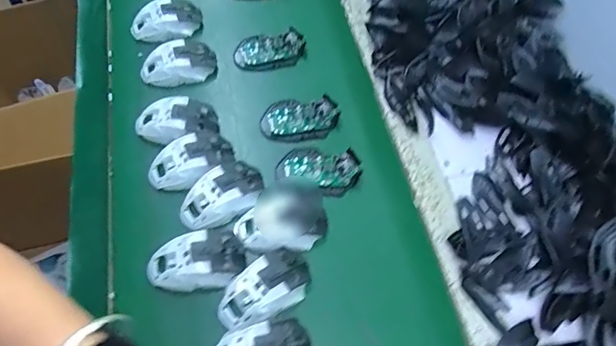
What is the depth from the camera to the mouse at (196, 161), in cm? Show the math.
Edge pixels: (151, 185), (225, 139)
Physical size across the line of sight ≈ 11.9 cm
Apparent size = √((225 - 151)² + (185 - 139)²) = 87 px
Focal length ≈ 460 px
Depth = focal length × physical size / apparent size = 460 × 11.9 / 87 = 62.9 cm
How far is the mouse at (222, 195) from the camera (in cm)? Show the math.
Edge pixels: (181, 222), (258, 170)
Physical size across the line of sight ≈ 12.1 cm
Apparent size = √((258 - 181)² + (222 - 170)²) = 93 px
Depth = focal length × physical size / apparent size = 460 × 12.1 / 93 = 59.8 cm
